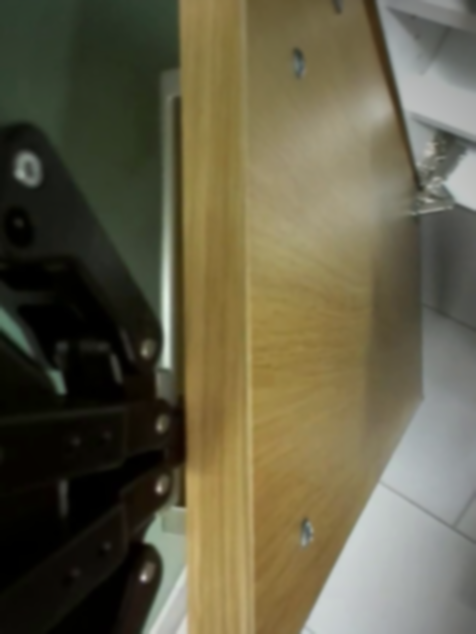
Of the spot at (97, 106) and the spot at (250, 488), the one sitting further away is the spot at (97, 106).
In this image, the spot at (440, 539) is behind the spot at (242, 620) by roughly 63.1 cm.
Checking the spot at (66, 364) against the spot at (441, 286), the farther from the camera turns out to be the spot at (441, 286).
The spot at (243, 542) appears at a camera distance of 13.8 cm.
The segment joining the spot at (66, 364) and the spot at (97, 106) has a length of 16.7 cm.
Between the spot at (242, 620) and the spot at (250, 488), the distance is 3.4 cm.
